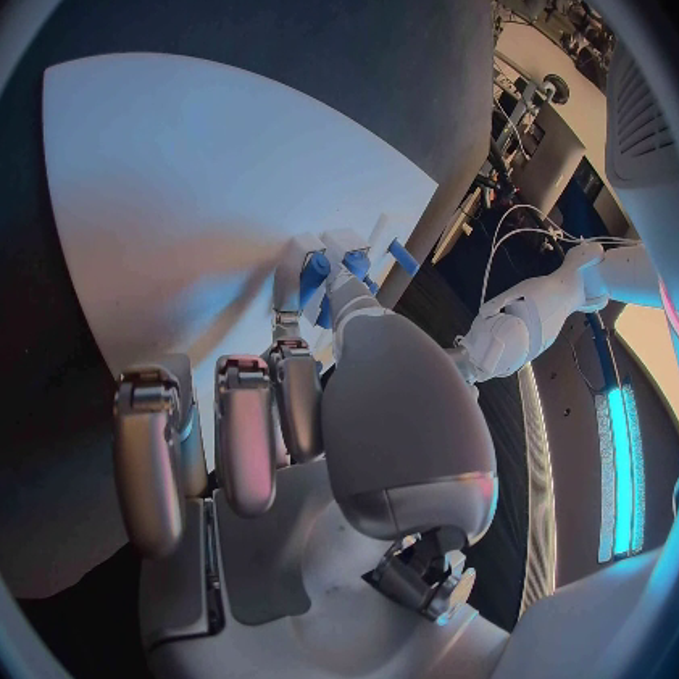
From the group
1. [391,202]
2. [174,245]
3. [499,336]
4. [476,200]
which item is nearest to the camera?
[174,245]

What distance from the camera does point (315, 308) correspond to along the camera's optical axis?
0.573ft

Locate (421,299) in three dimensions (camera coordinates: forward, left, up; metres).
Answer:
(1.950, -0.777, 0.300)

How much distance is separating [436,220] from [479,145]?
178 mm

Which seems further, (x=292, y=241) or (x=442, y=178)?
(x=442, y=178)

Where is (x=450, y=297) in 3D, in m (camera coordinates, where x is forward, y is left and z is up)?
(2.370, -1.323, 0.390)

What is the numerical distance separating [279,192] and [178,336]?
0.264ft

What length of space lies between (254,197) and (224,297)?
4.8cm

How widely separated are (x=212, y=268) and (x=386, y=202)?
0.535ft

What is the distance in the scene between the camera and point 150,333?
78 millimetres

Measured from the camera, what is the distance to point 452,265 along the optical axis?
7.500 ft

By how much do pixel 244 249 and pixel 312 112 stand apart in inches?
2.49

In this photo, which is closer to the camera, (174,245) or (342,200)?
(174,245)

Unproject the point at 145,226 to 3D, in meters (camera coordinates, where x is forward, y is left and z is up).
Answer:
(0.053, 0.067, 0.032)

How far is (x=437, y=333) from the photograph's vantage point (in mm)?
1804

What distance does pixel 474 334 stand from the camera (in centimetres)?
33.0

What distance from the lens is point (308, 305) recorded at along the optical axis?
17.2 centimetres

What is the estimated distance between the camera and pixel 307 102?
7.1 cm

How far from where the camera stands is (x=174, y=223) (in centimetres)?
6.2

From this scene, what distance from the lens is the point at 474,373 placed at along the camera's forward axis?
1.050ft

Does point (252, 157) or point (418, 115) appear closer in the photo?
point (252, 157)

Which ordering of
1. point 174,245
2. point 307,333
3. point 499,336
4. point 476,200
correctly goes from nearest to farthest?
point 174,245 < point 307,333 < point 499,336 < point 476,200

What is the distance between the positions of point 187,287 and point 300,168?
0.238 feet
